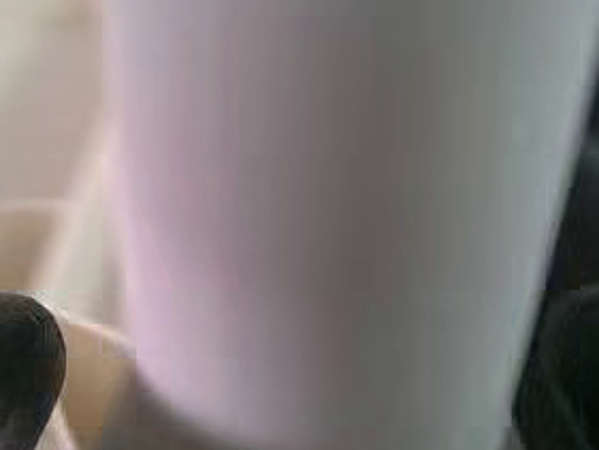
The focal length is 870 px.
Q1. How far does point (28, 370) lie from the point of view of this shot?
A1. 8.8 centimeters.

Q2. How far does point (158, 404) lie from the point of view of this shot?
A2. 7.6 centimeters.

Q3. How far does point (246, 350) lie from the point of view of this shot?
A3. 6.6 centimeters.

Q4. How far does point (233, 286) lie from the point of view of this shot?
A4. 6.3 centimeters.

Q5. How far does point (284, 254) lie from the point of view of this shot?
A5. 6.1 centimeters.

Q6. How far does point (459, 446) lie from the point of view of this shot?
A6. 7.5 centimeters.

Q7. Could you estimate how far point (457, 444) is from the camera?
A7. 7.4 centimeters.

